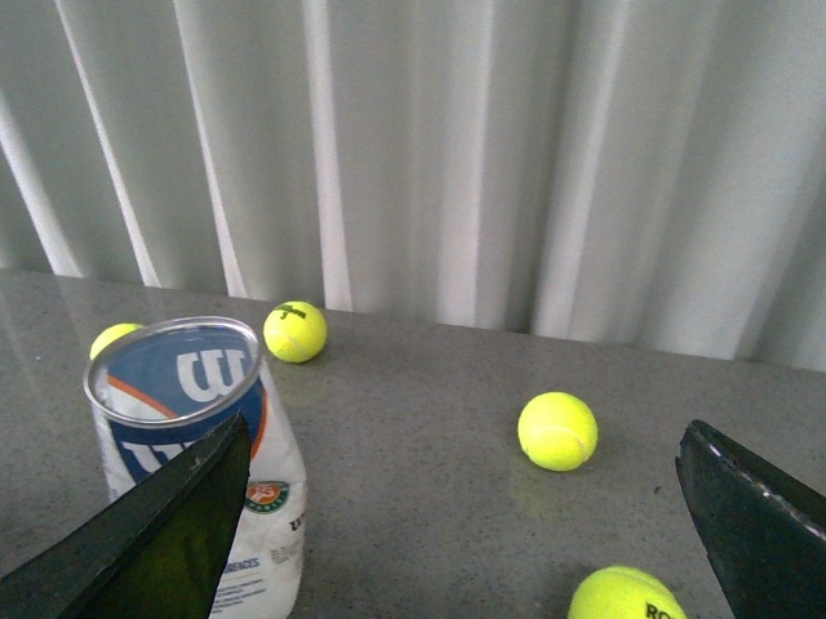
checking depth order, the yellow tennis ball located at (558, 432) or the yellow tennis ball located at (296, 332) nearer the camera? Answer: The closer one is the yellow tennis ball located at (558, 432).
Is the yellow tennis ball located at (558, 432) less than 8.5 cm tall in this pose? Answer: yep
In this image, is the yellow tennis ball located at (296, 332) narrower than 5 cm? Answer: nope
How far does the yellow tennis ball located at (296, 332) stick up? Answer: It's 6.3 cm tall.
